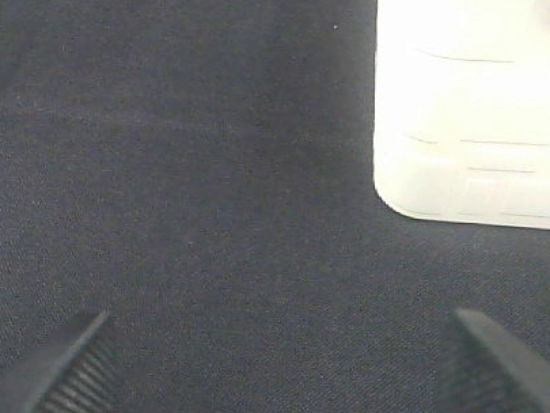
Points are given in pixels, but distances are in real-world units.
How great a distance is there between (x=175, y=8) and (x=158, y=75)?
0.084m

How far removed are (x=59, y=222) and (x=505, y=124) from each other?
0.285 m

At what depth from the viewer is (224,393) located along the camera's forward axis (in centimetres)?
37.8

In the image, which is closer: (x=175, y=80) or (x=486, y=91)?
(x=486, y=91)

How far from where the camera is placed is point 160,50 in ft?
1.802

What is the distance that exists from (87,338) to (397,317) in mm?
319

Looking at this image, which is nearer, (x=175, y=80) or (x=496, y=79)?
(x=496, y=79)

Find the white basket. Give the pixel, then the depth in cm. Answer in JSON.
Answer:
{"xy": [547, 112], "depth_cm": 34.5}

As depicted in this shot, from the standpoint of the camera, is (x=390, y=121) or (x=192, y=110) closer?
(x=390, y=121)

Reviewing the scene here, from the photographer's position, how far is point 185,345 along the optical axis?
0.396 meters

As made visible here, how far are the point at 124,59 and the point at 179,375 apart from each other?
0.901 ft

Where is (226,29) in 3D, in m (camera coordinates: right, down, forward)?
(-0.041, -0.148, 0.564)

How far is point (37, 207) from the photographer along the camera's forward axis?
1.503ft

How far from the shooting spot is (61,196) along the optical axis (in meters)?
0.463

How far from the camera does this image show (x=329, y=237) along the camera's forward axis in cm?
44.0

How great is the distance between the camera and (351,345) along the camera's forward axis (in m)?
0.393

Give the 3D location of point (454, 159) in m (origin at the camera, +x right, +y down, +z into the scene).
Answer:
(0.102, -0.027, 0.386)

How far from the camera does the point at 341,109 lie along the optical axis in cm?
50.9
